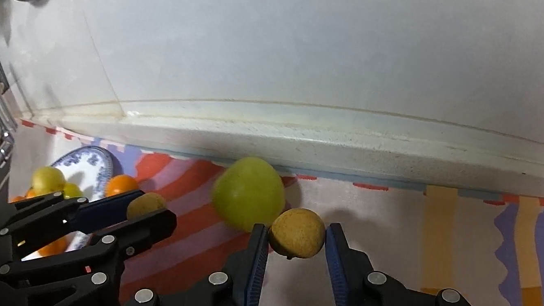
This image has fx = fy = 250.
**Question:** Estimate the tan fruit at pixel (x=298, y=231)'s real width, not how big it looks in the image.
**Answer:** 26 mm.

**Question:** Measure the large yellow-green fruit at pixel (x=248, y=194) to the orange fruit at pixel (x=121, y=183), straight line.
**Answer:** 134 mm.

